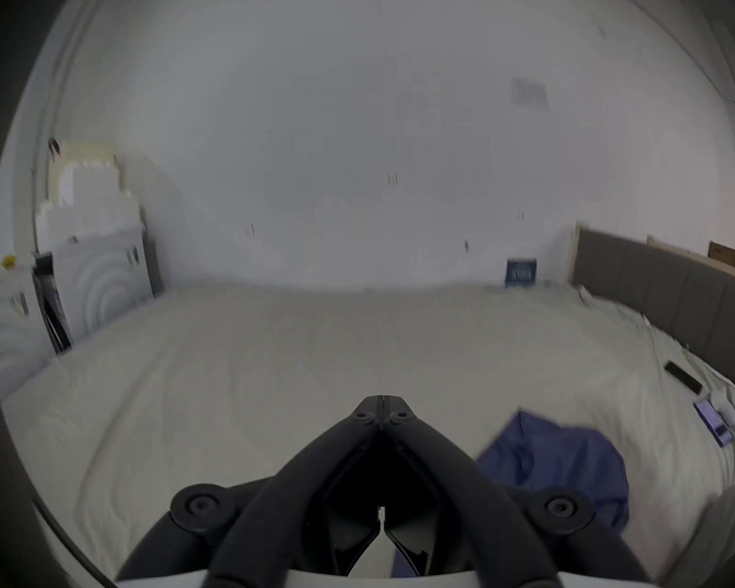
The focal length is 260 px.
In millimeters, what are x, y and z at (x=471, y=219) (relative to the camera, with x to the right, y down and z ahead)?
(454, -327, 1056)

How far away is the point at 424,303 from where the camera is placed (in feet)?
2.969

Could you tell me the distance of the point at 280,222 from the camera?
1.077 m

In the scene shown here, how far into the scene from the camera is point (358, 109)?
2.986 feet

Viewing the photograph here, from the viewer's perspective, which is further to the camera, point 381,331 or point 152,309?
point 152,309

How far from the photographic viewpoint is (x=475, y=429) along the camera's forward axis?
37.9 cm

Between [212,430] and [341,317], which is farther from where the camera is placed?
[341,317]

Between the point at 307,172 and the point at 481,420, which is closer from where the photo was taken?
the point at 481,420

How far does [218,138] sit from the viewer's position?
0.943 m

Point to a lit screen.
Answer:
(712, 419)

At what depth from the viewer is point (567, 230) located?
1046 mm

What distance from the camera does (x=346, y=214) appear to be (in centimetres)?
106.2

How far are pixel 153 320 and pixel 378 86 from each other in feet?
4.123

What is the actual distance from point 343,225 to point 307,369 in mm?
700

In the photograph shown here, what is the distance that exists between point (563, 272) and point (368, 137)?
1.161 m

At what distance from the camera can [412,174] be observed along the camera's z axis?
1000mm

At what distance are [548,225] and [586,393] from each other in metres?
0.951

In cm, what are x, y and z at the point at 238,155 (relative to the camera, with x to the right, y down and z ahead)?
(-58.7, -61.0, 97.5)
